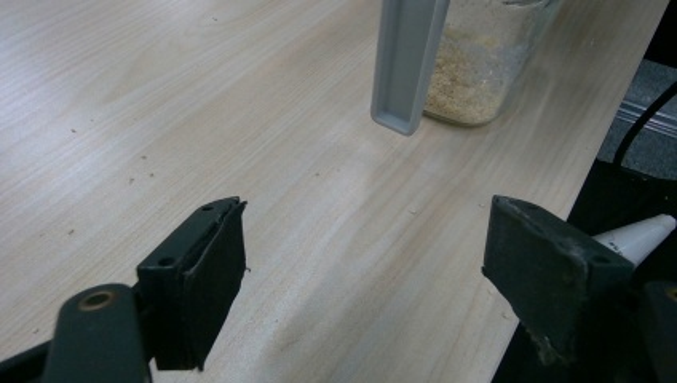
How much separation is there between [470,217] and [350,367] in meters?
0.08

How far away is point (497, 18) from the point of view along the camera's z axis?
136 mm

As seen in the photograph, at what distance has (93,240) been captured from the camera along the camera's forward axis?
155 millimetres

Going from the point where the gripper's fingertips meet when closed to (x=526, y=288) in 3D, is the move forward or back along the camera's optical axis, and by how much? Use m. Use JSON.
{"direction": "back", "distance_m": 0.032}

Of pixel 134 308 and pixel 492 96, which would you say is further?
pixel 492 96

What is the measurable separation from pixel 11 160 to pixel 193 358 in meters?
0.19

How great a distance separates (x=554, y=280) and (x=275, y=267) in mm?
103

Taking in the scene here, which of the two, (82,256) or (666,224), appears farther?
(666,224)

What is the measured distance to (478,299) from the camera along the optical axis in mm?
135

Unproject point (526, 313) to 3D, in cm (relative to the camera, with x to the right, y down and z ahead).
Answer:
(4.5, 2.9, 8.2)

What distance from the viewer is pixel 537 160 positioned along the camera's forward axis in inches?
6.81

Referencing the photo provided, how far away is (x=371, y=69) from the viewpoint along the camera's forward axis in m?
0.22

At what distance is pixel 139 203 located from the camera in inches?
6.53

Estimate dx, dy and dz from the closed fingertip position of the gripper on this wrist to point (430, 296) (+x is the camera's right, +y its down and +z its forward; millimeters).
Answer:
(26, 34, 23)

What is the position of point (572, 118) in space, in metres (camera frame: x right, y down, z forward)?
(0.128, -0.040, 0.188)

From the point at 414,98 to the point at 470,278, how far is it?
0.08 meters

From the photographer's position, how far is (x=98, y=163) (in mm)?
181

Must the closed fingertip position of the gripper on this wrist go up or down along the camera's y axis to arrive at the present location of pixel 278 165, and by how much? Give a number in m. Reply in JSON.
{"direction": "up", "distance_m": 0.021}

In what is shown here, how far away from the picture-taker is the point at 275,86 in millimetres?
211

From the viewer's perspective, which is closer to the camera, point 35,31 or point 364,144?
point 364,144

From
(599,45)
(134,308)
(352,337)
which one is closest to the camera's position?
(134,308)

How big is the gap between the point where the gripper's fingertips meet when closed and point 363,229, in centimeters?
4.2

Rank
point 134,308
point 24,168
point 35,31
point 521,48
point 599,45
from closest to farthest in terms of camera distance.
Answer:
point 134,308, point 521,48, point 24,168, point 599,45, point 35,31

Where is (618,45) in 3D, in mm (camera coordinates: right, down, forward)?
(183, -96, 225)

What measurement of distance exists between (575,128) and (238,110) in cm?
18.6

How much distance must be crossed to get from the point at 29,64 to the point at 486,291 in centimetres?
31.0

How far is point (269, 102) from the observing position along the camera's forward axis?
203mm
